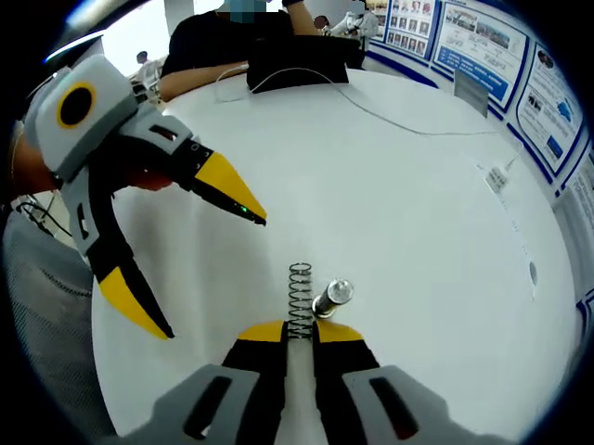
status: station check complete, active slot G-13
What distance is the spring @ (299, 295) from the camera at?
Approximately 132 mm.
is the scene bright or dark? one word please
bright
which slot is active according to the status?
slot G-13
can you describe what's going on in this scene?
a gripper with yellow-tipped black fingers is working over a white table, with a coiled spring and a small shiny metal cylinder near its tips. another similar gripper reaches in from the left. in the background someone in a dark top is at the table, and there are blue and white posters on the wall to the right.
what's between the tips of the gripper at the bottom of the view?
a coiled metal spring
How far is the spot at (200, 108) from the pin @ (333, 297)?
Looks like 397 mm.
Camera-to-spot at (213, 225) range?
Depth: 159 mm.
